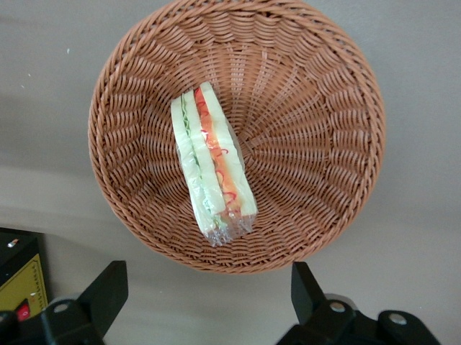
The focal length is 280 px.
**Question:** From the camera's view, to reach the basket at (324, 144), which way must the sandwich travel horizontally?
**Answer:** Right.

**Question:** Is the gripper's fingertip position past the sandwich after moving 30 mm forward?
**Answer:** No.

